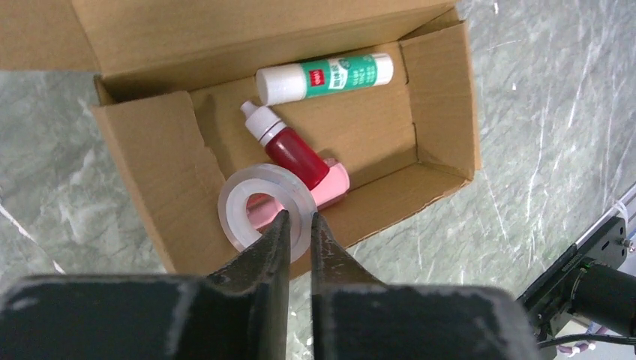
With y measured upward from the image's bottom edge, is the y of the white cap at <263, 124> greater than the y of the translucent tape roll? yes
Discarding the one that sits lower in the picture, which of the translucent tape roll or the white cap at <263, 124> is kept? the white cap
